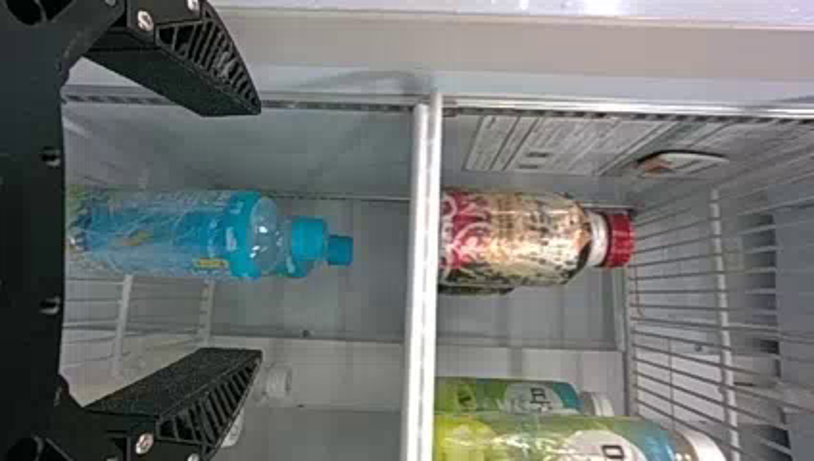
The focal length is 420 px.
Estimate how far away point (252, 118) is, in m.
0.315
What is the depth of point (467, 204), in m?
0.256
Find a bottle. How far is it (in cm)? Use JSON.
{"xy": [521, 239], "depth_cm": 24.9}
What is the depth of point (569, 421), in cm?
25.2
